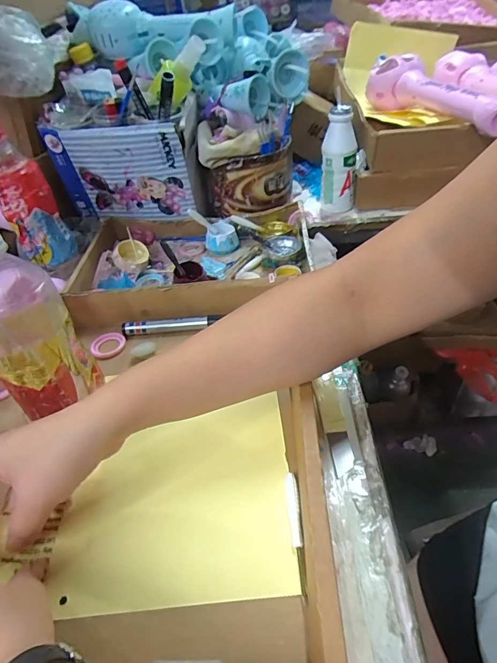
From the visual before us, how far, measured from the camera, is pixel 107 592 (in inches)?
10.40

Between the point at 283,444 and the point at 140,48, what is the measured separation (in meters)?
0.57

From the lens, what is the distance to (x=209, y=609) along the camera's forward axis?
0.823ft

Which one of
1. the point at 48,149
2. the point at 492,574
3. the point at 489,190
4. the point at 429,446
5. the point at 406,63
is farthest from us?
the point at 429,446

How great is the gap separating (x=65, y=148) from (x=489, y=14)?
1213 mm

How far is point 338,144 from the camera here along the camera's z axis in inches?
22.69

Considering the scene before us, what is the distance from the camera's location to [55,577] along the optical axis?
27.1 cm

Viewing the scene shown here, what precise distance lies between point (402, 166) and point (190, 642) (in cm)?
61.1

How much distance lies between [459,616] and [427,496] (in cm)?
72.1

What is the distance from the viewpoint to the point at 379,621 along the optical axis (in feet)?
0.80

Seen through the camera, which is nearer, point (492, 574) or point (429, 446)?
point (492, 574)

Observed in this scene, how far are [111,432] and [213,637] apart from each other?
0.450ft

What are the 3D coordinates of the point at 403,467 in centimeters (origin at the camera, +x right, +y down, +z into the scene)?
(41.5, 36.4, 107.9)

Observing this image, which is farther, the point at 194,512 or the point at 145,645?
the point at 194,512

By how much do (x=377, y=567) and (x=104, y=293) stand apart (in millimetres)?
366

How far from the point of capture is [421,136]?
22.18 inches

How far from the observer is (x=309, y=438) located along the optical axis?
27.7 cm

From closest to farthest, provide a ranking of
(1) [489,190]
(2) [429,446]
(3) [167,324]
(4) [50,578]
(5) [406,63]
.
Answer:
(1) [489,190], (4) [50,578], (3) [167,324], (5) [406,63], (2) [429,446]

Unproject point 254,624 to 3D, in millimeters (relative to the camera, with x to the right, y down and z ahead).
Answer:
(3, 177, 244)

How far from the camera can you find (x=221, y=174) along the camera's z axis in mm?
552

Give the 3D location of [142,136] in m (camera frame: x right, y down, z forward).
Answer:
(-0.129, -0.237, 0.490)

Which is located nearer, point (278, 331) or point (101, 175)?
point (278, 331)

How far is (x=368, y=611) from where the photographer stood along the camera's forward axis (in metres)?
0.25
